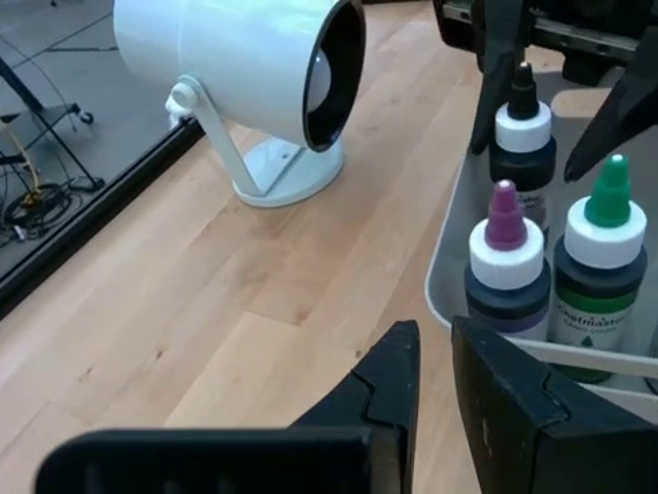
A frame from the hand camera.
- L/R of the black-tipped bottle at (x=524, y=131) w.r.t. gripper: right
- forward end effector travel left to the black-tipped bottle at (x=524, y=131): 4.9 in
- EE vertical move in image to aim at the black-tipped bottle at (x=524, y=131): up
